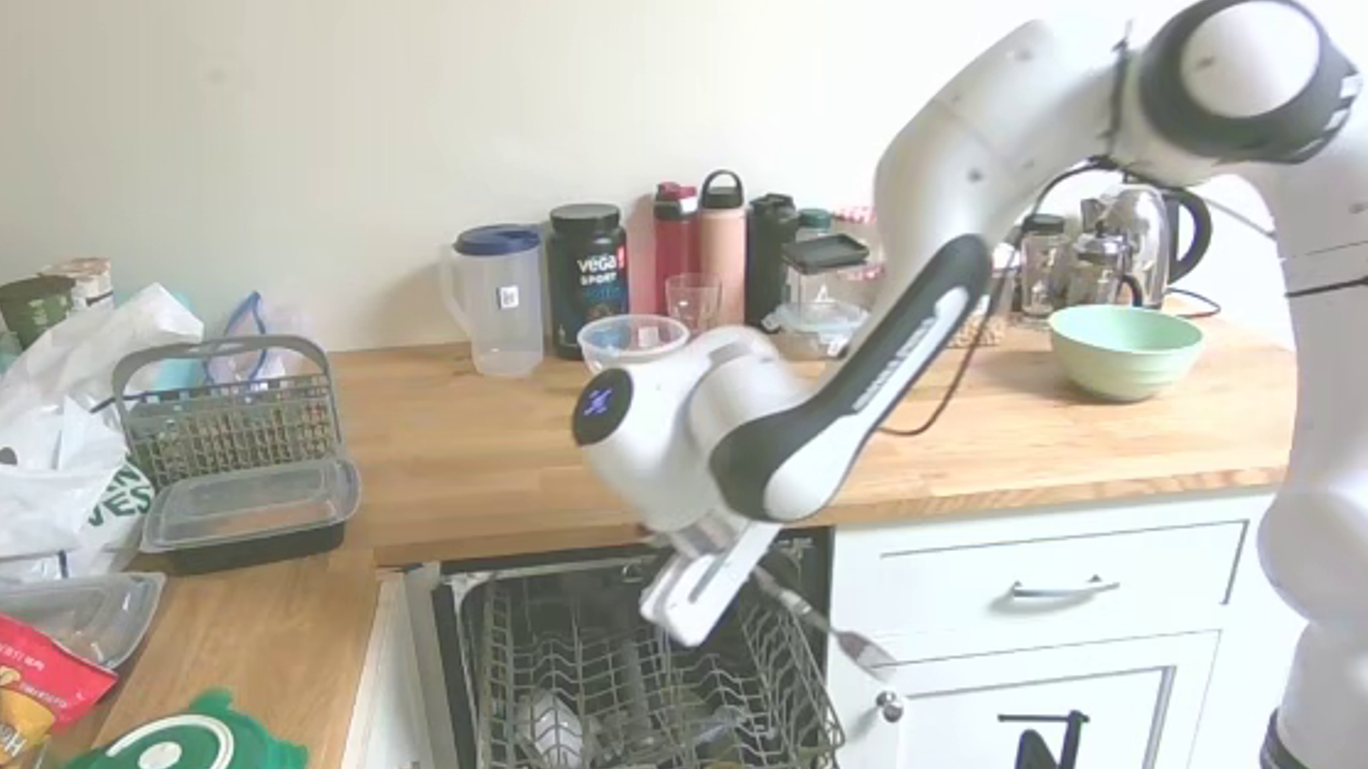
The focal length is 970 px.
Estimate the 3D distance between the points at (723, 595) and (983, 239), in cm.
39.6
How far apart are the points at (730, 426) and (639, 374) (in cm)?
9.1
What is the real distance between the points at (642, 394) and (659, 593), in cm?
20.2
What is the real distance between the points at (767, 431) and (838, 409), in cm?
5.4
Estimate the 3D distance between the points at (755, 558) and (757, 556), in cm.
0.4
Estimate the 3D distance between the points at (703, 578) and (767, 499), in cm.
20.4
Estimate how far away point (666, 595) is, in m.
0.851
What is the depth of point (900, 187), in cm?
68.3
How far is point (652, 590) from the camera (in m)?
0.857
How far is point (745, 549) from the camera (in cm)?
89.8
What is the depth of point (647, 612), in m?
0.860
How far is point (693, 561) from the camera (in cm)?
86.0
